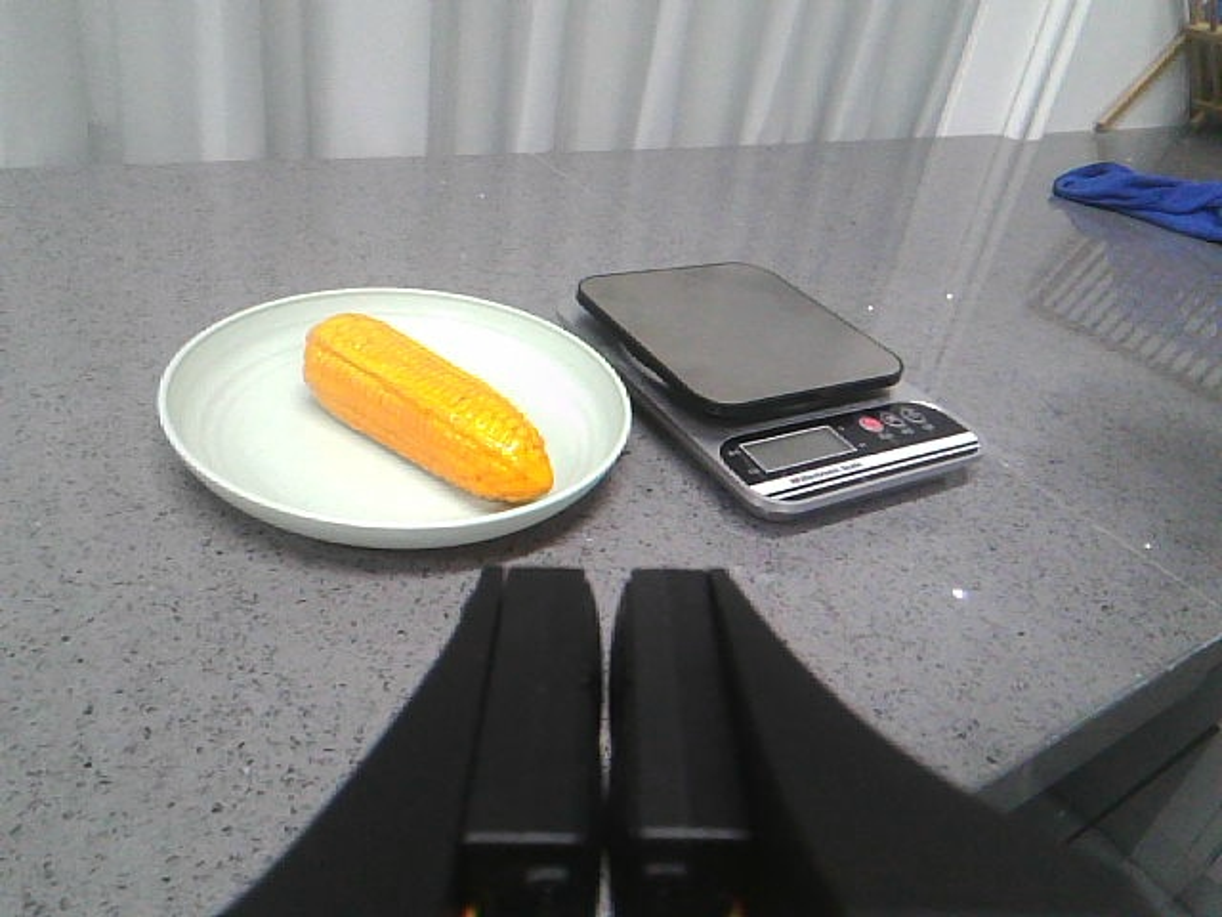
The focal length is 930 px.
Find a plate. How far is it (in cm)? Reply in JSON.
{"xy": [243, 421], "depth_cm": 40.5}
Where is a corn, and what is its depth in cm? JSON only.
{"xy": [375, 377], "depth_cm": 38.8}
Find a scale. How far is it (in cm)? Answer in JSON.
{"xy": [795, 409], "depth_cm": 44.8}
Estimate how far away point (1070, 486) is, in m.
0.471
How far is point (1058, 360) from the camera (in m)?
0.605
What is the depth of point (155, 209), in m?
0.610
